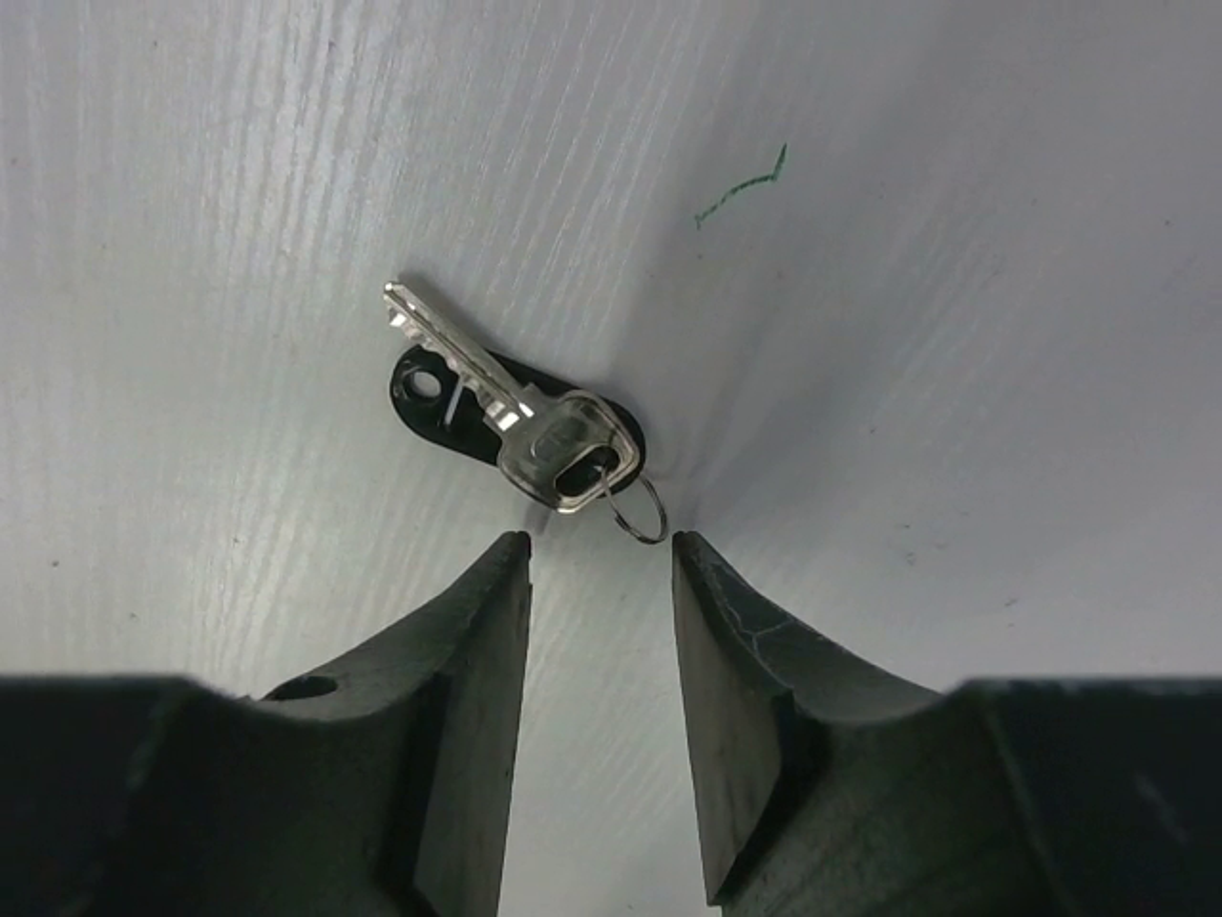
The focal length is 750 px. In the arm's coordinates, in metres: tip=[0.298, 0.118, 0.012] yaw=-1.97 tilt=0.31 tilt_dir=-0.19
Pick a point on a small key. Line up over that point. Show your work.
Small key: pixel (566, 447)
Where the gripper would land: (603, 533)
Gap right in the picture ≈ -0.006 m
Gap up in the picture ≈ 0.022 m
Picture right, in the arm's axes = (cos(yaw), sin(yaw)) = (cos(-1.97), sin(-1.97)) = (-0.389, -0.921)
Picture up, in the arm's axes = (-sin(yaw), cos(yaw)) = (0.921, -0.389)
Move = gap right * picture right + gap up * picture up = -0.006 * (-0.389, -0.921) + 0.022 * (0.921, -0.389) = (0.023, -0.003) m
New position = tip + move = (0.298, 0.118) + (0.023, -0.003) = (0.321, 0.115) m
Length of the move = sqrt(0.023^2 + (-0.003)^2) = 0.023 m
Already lined up (within 0.02 m)? 0.023 >= 0.02, so no
